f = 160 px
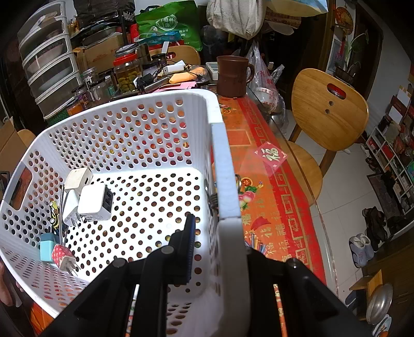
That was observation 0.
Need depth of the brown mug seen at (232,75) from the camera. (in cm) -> 35.7
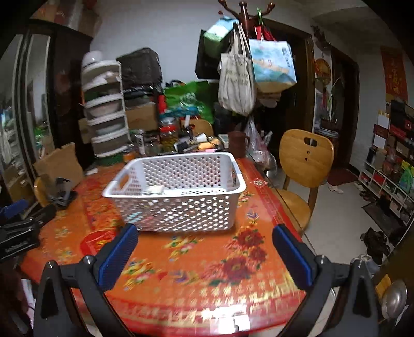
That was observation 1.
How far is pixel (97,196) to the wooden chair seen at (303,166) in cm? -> 116.1
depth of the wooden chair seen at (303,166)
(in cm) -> 91.7
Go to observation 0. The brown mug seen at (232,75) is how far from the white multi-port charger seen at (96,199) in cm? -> 41.6
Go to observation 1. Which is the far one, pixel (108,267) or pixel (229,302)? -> pixel (229,302)
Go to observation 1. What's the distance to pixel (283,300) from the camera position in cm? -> 19.8
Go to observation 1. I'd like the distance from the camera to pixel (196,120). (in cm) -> 123.2
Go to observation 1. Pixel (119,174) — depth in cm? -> 38.4
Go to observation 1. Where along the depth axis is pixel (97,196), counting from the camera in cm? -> 52.9
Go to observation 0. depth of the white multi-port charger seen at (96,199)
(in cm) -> 17.6
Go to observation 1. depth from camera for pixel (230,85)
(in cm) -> 86.4
